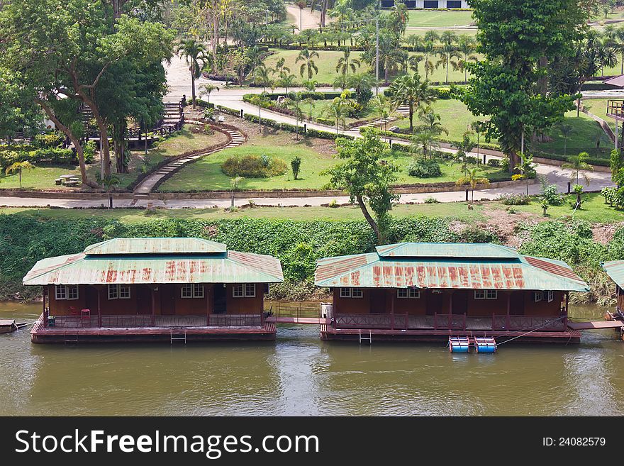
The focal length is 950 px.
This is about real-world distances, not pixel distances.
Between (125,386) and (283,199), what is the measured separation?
28490mm

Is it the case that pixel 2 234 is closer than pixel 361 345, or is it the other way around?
pixel 361 345

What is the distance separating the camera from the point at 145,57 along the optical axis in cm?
7288

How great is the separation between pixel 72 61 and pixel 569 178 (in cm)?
4023

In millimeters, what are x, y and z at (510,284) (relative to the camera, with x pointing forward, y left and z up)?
(51594, -10821, -2778)

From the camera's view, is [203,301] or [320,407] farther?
[203,301]

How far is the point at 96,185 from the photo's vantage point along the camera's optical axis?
74312 millimetres

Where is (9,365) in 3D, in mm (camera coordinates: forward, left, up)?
(48906, 15596, -6838)

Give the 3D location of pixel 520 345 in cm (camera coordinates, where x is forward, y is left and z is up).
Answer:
(5222, -1146, -617)

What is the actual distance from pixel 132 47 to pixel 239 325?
91.7 feet

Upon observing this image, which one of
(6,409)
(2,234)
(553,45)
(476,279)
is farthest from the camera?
(553,45)

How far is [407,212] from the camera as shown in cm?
6631

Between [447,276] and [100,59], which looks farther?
[100,59]

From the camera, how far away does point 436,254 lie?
53500 mm

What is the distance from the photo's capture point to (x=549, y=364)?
4934 cm

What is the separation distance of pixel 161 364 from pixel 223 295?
652 centimetres

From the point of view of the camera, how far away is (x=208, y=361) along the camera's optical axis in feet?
163

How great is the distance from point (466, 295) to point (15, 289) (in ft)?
94.3

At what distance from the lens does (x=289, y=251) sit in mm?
62906

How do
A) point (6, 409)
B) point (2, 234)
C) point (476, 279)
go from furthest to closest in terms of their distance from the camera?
point (2, 234), point (476, 279), point (6, 409)

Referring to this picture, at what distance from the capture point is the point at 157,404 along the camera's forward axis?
44031mm

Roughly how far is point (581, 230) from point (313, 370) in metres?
24.4

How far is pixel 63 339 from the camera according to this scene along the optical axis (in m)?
52.4
